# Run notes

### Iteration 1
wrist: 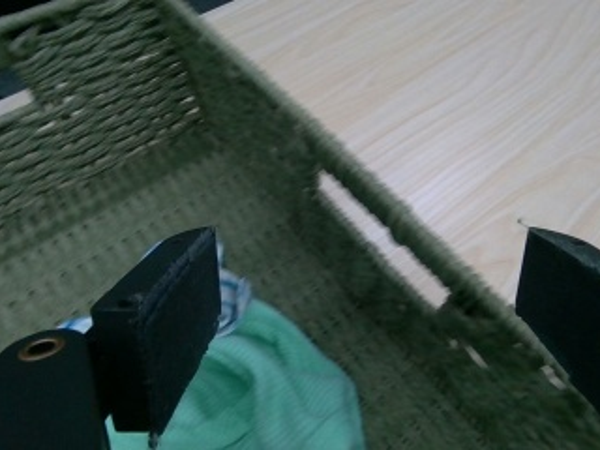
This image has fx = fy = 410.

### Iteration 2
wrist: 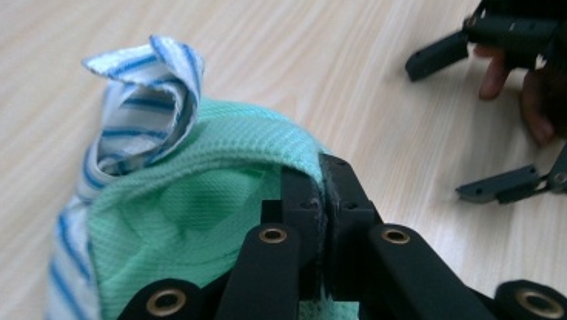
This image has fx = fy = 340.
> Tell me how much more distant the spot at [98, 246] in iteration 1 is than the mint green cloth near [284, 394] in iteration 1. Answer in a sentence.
The spot at [98, 246] in iteration 1 is 100 millimeters farther back.
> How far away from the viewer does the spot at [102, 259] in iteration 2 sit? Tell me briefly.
Close to 141 millimeters.
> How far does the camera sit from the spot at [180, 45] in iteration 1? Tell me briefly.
About 252 millimeters.
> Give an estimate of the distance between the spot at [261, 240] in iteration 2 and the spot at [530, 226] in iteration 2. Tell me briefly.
Straight line: 210 millimeters.
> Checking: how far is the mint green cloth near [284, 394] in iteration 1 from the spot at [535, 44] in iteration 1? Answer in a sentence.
They're about 394 millimeters apart.
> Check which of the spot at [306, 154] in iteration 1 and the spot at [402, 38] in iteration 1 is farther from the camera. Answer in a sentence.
The spot at [402, 38] in iteration 1 is the more distant one.
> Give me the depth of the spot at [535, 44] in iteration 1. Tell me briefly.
About 373 millimeters.
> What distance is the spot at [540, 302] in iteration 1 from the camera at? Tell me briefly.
Roughly 86 millimeters from the viewpoint.
